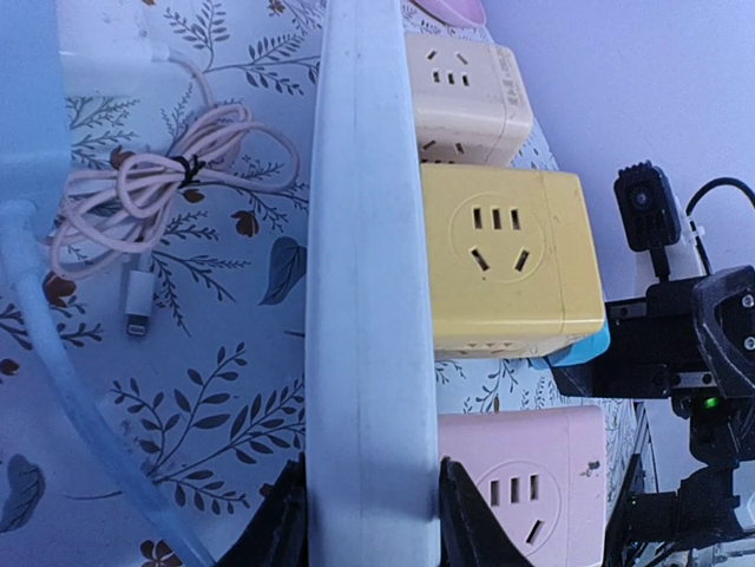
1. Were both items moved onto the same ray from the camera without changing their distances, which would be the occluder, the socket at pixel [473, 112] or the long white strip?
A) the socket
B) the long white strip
B)
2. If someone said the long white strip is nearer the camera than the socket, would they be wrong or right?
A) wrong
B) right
B)
